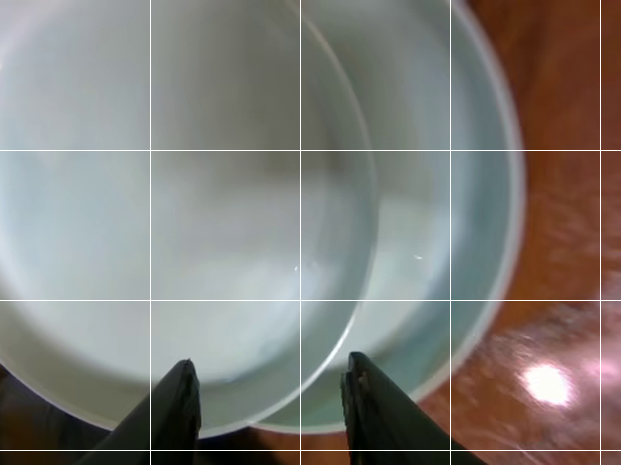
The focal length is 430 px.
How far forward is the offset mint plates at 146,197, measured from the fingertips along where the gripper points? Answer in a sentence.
Looking down the gripper's axis, the fingertips are behind the offset mint plates at 146,197 by 3.2 inches.
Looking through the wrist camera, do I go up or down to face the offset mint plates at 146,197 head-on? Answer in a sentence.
In the wrist camera image, pointing straight at the offset mint plates at 146,197 requires the gripper to move up.
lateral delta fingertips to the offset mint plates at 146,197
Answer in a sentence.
The side-to-side move that centers the gripper on the offset mint plates at 146,197 is 1.7 inches to the left.
